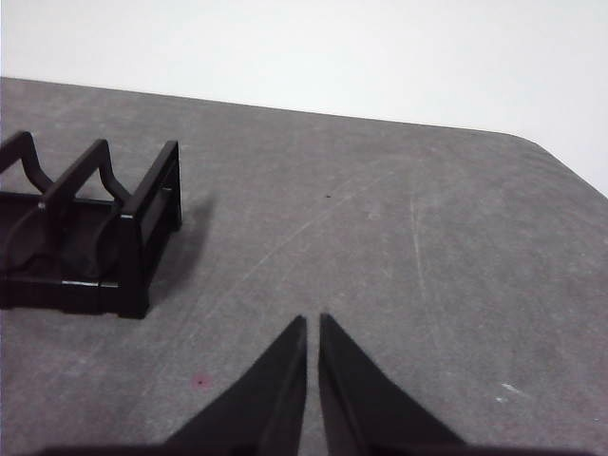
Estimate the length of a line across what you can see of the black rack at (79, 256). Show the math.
Real size ≈ 12.3 cm
Opposite edges: (82, 312), (93, 143)
Apparent size = √((93 − 82)² + (312 − 143)²) = 169 px
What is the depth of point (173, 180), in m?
0.343
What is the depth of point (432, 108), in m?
0.720
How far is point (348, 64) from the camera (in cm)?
67.5
